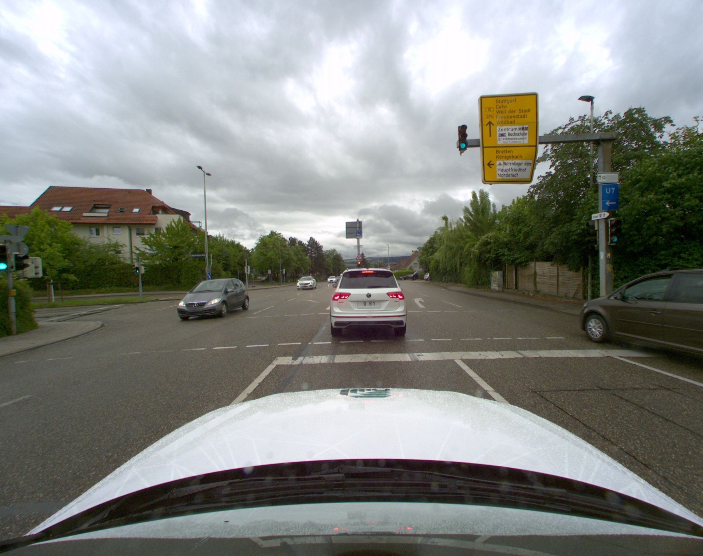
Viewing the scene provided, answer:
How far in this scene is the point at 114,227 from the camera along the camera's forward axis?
4123 cm

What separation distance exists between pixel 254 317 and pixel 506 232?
57.6 feet

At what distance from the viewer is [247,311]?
47.1ft

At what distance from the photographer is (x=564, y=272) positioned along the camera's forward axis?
15.2m

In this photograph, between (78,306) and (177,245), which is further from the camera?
(177,245)

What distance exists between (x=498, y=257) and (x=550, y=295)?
620 cm

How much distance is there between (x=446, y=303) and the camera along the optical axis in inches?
590

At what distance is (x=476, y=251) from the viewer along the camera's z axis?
21742 mm

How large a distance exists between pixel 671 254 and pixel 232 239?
7156 cm

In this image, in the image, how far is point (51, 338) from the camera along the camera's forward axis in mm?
9872

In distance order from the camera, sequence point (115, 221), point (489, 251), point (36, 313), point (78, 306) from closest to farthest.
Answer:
1. point (36, 313)
2. point (489, 251)
3. point (78, 306)
4. point (115, 221)

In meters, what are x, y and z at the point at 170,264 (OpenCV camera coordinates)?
(-20.98, -1.54, 36.45)

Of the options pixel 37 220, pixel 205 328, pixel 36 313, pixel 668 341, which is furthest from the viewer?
pixel 37 220

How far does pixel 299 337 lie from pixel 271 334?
1191 mm

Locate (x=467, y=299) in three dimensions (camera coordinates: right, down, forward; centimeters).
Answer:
(653, 117, 1719)

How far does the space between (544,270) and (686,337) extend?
13309 mm

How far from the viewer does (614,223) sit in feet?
33.2

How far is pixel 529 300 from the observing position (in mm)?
14954

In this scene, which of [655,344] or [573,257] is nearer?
[655,344]

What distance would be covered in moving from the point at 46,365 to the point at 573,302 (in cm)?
1738

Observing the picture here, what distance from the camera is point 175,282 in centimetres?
3652

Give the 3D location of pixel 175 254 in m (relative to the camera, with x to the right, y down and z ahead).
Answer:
(-19.86, -2.63, 35.41)

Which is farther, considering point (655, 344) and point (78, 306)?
point (78, 306)
